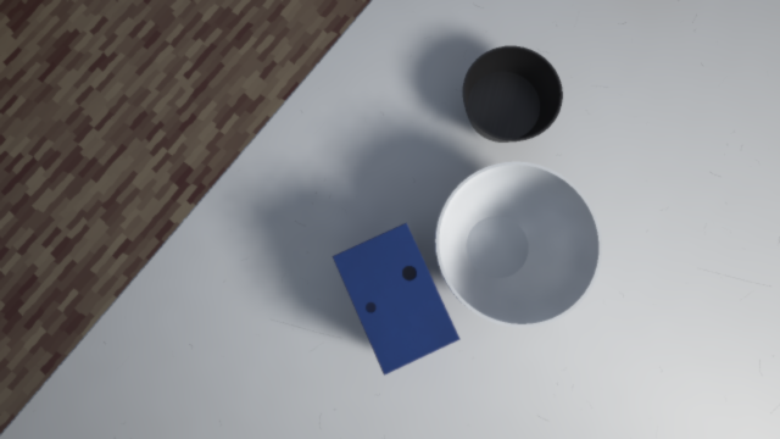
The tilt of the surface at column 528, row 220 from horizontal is 40 degrees.
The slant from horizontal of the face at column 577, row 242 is 71 degrees.
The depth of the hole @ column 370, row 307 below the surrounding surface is 0.4cm.
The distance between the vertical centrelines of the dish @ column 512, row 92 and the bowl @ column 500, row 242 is 10.5cm.
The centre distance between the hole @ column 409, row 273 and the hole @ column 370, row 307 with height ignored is 3.0cm.
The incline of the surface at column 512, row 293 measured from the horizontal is 46 degrees.
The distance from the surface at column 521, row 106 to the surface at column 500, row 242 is 10.2cm.
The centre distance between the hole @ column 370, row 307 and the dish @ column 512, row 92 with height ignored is 17.1cm.
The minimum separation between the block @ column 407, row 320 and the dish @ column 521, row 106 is 8.4cm.
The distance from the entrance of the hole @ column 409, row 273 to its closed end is 1.1cm.
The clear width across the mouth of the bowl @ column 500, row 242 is 9.5cm.
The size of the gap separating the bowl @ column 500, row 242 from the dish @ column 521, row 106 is 2.3cm.
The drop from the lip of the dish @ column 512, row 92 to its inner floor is 2.1cm.
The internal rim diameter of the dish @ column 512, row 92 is 6.5cm.
